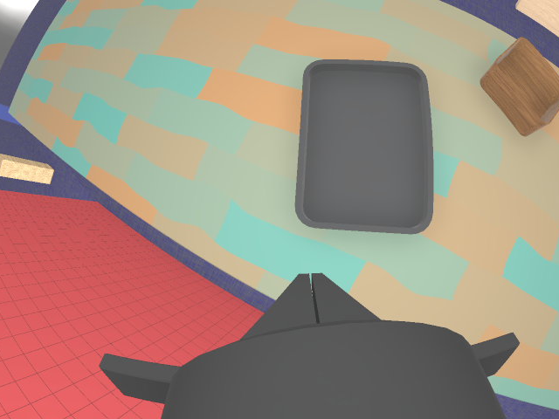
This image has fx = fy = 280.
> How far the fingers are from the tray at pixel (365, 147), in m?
Looks like 0.241 metres.
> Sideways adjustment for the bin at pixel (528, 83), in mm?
Maybe 351 millimetres right.
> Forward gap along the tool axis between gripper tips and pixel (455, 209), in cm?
Around 16.7 centimetres to go.
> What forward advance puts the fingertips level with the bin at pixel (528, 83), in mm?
Approximately 228 millimetres.
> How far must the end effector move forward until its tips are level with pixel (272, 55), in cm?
Approximately 32.5 centimetres.
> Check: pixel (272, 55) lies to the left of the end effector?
yep
